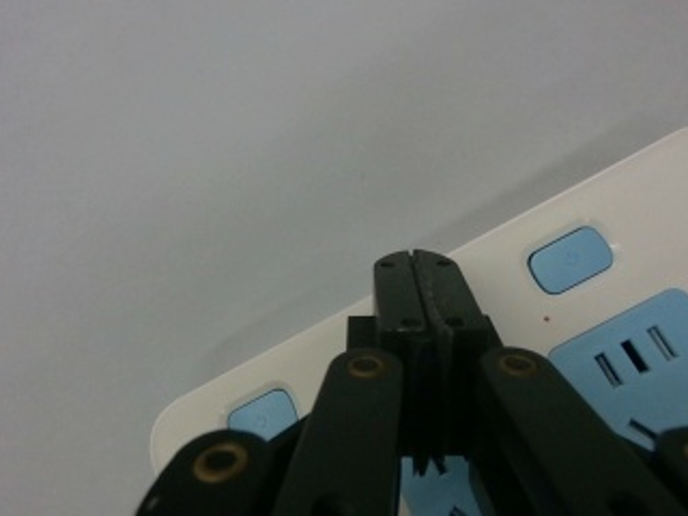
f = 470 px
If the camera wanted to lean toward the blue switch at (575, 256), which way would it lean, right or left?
right
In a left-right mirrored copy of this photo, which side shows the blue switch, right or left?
left
